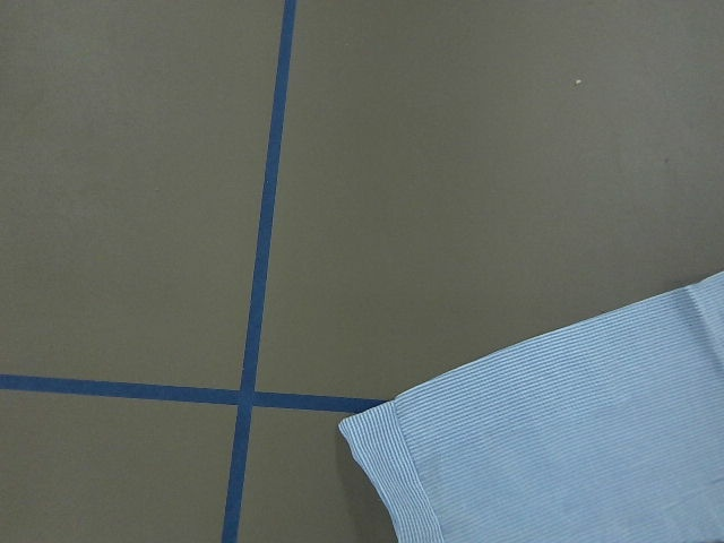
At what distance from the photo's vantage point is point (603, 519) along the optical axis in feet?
1.16

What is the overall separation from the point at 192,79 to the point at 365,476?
336 millimetres

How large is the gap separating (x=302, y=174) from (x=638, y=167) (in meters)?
0.27

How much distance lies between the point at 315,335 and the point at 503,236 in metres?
0.16

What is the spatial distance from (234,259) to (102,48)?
217mm

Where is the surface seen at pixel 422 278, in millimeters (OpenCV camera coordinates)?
(45, 3, 394)

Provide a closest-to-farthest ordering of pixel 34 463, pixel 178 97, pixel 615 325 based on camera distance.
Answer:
pixel 34 463, pixel 615 325, pixel 178 97

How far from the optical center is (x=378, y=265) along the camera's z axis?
39.5 cm

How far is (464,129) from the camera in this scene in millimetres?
428

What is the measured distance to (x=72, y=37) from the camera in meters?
0.43

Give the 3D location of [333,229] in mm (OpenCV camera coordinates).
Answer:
(-22, -35, 401)

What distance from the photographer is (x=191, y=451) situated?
0.35 meters

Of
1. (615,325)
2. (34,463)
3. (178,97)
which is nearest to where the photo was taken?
(34,463)

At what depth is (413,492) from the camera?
0.35 m

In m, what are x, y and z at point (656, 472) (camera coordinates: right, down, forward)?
(0.204, 0.137, 0.364)

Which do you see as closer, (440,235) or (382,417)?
(382,417)

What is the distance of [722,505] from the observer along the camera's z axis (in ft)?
1.18

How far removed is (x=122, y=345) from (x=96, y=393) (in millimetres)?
36

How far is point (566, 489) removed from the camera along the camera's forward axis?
357mm

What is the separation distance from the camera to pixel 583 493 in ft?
1.17

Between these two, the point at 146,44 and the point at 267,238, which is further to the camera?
the point at 146,44

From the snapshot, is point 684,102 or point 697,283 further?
point 684,102

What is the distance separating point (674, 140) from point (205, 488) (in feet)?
1.48
